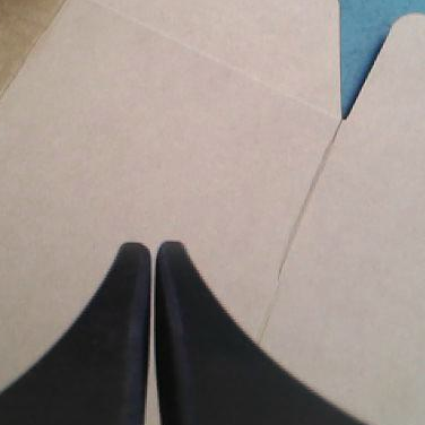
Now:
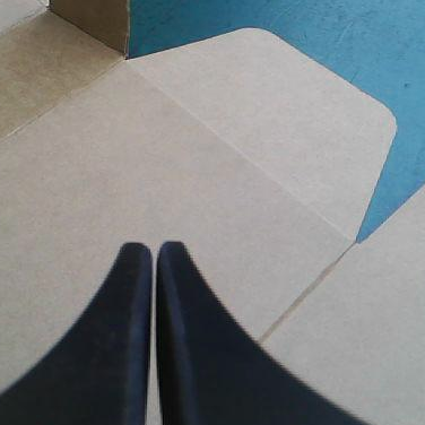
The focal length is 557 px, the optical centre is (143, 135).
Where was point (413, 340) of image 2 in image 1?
out of view
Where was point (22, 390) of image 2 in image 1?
on the gripper
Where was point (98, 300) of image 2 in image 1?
on the gripper
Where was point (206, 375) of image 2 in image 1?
on the gripper
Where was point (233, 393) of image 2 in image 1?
on the gripper
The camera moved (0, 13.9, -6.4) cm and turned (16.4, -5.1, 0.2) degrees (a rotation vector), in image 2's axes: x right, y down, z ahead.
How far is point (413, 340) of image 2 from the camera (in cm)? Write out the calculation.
Same point in image 1: out of view, so can't triangulate
Depth ≈ 26.3 cm
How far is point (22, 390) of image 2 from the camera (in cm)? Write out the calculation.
Same point in image 1: it moves with the camera, so can't triangulate
Depth ≈ 6.8 cm
